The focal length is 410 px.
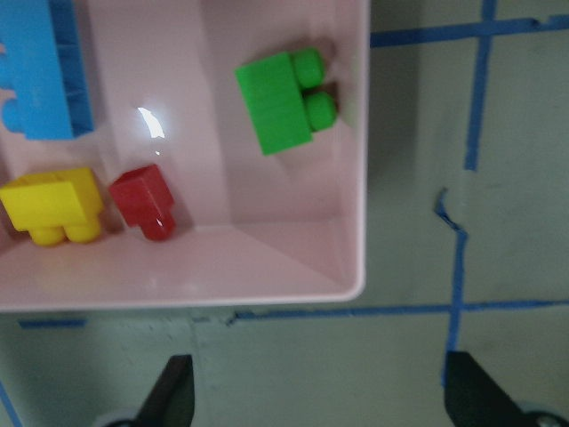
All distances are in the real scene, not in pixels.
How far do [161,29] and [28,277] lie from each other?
0.208 meters

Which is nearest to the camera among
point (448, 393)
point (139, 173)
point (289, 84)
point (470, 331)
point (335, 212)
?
point (448, 393)

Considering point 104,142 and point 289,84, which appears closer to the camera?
point 289,84

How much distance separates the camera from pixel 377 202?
342mm

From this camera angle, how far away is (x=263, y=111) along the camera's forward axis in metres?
0.281

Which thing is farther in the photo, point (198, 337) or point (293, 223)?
point (198, 337)

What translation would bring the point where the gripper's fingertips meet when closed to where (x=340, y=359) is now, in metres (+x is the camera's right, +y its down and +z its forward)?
(0.039, 0.089, 0.252)

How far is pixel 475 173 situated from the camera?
329 millimetres

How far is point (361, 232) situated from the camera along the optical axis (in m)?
0.246

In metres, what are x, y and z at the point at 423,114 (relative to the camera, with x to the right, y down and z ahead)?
(0.102, -0.073, 0.312)

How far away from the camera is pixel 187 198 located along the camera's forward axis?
0.346m

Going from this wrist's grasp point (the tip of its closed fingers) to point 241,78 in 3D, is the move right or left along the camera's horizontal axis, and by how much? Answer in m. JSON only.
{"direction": "left", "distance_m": 0.043}

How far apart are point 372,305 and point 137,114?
0.263 metres

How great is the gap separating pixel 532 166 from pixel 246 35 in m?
0.243

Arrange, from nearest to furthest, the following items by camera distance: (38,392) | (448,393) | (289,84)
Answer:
1. (448,393)
2. (289,84)
3. (38,392)

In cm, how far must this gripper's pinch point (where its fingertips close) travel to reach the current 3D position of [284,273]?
12.8

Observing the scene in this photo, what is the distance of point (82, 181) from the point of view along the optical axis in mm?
323

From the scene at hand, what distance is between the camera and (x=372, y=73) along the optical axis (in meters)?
0.302

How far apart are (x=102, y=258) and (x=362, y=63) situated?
0.808 feet

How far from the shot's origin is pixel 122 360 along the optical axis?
0.423m

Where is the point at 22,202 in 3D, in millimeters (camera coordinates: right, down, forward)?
(-208, -6, 319)

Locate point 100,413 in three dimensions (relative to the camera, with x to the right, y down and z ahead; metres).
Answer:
(-0.210, 0.225, 0.454)

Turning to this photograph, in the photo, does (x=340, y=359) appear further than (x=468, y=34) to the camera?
Yes

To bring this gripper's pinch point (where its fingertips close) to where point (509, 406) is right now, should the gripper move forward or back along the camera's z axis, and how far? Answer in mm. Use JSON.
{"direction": "back", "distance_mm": 49}

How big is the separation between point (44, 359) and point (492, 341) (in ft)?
1.487

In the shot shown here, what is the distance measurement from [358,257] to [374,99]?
0.419ft

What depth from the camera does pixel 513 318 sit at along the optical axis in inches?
15.12
